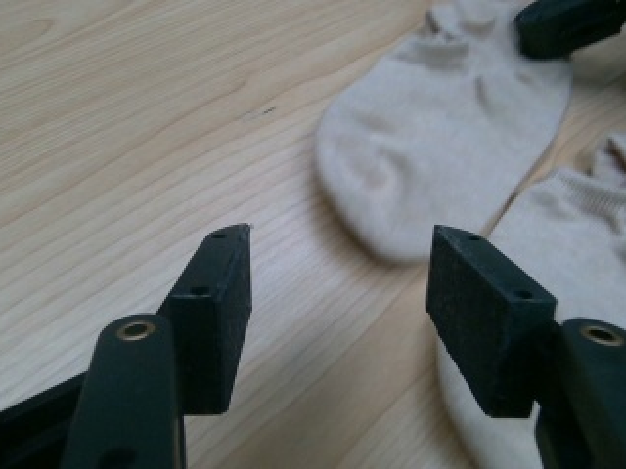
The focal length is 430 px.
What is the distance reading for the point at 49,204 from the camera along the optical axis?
15.0 centimetres

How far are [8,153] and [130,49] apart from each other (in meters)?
0.076

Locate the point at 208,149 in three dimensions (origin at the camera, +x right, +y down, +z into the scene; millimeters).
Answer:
(-43, -34, 171)

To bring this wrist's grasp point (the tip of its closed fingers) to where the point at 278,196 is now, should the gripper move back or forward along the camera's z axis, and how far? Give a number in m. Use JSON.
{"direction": "forward", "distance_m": 0.048}

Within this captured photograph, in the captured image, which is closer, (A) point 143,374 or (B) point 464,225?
(A) point 143,374

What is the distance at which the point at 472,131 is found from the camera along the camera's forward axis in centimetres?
18.7

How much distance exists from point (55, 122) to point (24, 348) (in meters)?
0.096

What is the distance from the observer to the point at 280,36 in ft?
0.709

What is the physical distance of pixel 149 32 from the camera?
20.8cm

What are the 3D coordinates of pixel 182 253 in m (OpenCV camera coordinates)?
(-0.045, 0.006, 0.145)

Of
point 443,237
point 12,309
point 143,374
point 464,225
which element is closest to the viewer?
point 143,374

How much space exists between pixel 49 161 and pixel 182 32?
0.316 ft

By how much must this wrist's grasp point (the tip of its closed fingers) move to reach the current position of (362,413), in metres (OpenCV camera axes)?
(0.009, 0.045, 0.010)

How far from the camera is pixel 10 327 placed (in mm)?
126

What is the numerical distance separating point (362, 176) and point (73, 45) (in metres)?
0.153

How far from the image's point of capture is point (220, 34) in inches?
8.35

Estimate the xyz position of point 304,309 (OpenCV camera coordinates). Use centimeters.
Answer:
(-0.3, 2.5, 13.9)

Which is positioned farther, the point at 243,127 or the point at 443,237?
the point at 243,127

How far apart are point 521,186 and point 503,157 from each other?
15 mm

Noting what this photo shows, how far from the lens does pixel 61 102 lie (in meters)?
0.177

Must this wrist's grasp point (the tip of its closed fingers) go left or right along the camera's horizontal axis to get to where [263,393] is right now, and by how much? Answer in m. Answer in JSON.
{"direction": "left", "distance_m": 0.021}

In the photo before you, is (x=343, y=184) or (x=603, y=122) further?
(x=603, y=122)

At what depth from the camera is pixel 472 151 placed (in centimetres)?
18.1

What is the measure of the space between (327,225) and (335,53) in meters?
0.104

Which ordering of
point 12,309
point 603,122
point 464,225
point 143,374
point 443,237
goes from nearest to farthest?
point 143,374
point 443,237
point 12,309
point 464,225
point 603,122

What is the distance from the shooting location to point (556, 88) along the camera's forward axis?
20.9cm

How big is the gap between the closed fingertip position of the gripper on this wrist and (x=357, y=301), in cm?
3.3
